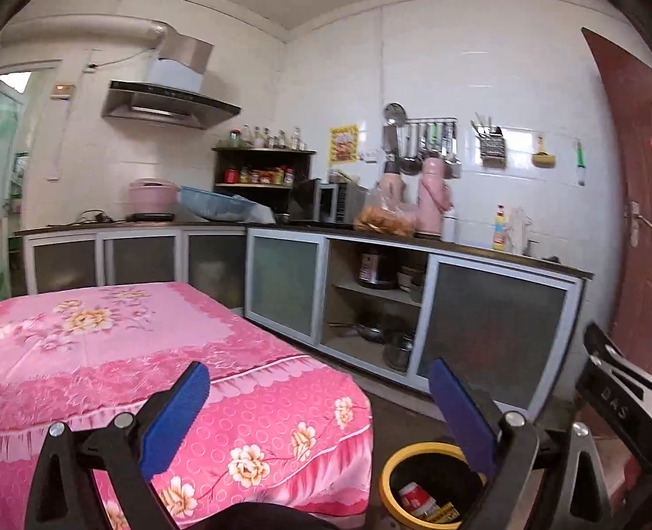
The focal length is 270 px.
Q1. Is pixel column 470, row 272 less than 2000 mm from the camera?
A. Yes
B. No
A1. A

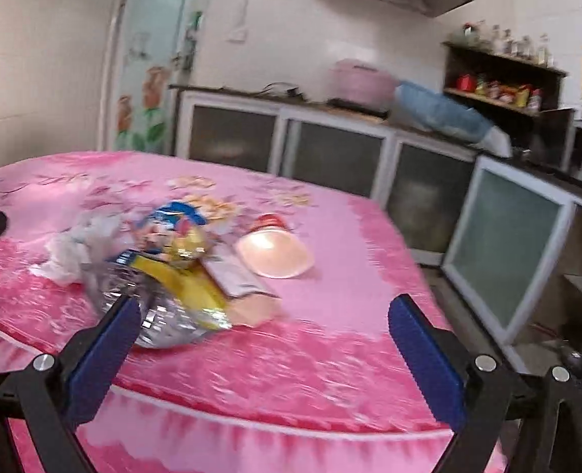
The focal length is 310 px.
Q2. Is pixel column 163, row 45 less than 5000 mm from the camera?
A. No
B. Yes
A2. B

